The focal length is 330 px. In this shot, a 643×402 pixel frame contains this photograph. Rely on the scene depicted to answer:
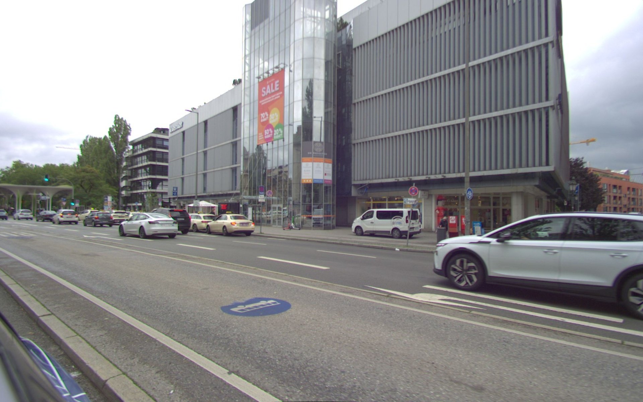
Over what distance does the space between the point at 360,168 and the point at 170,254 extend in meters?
24.5

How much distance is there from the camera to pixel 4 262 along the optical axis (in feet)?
27.3

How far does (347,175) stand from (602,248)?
95.0 feet

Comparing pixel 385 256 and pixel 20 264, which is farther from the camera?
pixel 385 256

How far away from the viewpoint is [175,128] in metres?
72.0

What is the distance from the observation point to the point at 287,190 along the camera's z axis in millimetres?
31829

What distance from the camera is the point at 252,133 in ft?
122

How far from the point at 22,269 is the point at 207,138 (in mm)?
55443

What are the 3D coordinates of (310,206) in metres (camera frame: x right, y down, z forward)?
(-0.60, 0.62, 34.12)

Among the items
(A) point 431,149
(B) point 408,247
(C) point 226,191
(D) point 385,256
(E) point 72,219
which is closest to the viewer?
(D) point 385,256

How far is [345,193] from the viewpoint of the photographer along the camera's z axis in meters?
34.6

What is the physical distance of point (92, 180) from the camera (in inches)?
2404

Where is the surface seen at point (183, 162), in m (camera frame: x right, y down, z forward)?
(-28.27, -7.60, 71.04)

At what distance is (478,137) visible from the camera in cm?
2422

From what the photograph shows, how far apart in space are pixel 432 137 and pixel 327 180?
381 inches

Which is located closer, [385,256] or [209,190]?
[385,256]

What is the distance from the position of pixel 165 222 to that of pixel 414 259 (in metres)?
12.8

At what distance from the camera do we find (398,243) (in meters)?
17.6

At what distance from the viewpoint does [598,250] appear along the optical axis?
17.6 ft

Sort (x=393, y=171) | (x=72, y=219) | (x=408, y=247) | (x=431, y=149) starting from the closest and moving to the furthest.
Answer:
(x=408, y=247) < (x=431, y=149) < (x=393, y=171) < (x=72, y=219)

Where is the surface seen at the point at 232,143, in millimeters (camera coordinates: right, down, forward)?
(-13539, -8935, 54200)

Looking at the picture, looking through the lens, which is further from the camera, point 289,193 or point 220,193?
point 220,193

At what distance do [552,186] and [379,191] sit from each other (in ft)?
51.0
